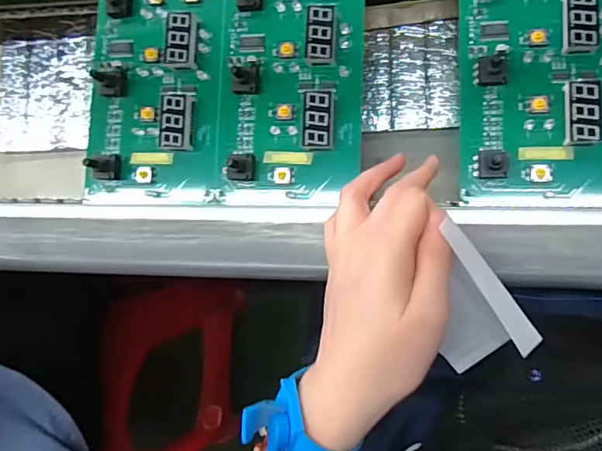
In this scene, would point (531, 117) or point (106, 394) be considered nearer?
point (531, 117)

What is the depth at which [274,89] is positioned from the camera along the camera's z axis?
333 mm

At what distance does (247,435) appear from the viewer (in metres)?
0.249

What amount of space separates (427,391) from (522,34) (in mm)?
273

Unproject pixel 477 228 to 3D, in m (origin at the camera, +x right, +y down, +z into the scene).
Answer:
(0.110, 0.001, 0.289)

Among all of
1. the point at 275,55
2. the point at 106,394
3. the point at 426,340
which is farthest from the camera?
the point at 106,394

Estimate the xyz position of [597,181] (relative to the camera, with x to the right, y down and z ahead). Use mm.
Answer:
(183, -27, 280)

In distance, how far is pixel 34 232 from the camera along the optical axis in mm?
358

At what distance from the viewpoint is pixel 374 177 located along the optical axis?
0.919ft

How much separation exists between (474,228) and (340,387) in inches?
4.96

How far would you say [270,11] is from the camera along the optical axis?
0.336m

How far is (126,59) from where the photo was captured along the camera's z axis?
1.177 ft

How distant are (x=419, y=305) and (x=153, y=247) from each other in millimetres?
187

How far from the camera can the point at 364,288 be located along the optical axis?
0.235 m

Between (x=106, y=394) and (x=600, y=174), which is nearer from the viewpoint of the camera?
(x=600, y=174)

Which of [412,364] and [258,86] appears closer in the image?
[412,364]

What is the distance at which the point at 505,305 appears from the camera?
253 mm

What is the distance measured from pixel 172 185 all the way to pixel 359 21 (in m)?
0.173

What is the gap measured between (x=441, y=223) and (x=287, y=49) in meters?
0.170

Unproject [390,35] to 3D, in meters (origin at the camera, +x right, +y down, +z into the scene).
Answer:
(0.079, -0.168, 0.412)

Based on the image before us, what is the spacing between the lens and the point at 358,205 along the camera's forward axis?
0.883 ft

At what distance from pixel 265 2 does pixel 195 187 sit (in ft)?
0.453

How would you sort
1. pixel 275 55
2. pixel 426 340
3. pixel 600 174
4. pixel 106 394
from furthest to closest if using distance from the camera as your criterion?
pixel 106 394 > pixel 275 55 > pixel 600 174 > pixel 426 340
